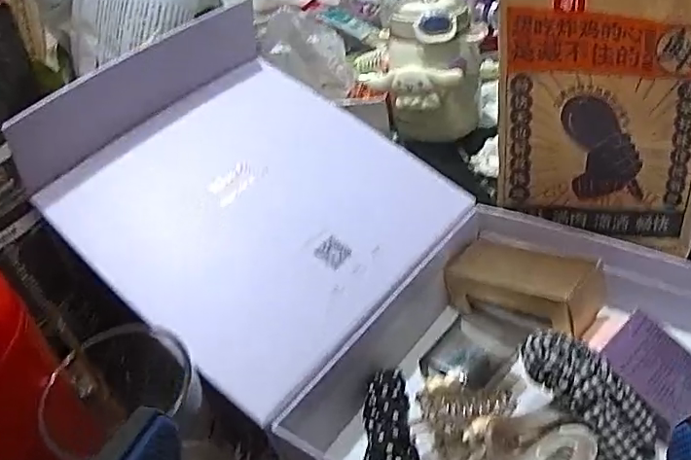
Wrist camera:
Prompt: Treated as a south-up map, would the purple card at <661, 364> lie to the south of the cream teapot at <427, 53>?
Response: no

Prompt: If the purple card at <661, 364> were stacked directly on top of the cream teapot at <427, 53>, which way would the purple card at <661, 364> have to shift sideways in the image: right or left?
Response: left

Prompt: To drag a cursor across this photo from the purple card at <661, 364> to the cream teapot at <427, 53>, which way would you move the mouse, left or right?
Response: left

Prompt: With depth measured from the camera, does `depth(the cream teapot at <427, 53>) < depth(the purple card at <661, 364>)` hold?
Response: no

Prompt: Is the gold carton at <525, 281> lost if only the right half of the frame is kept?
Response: no

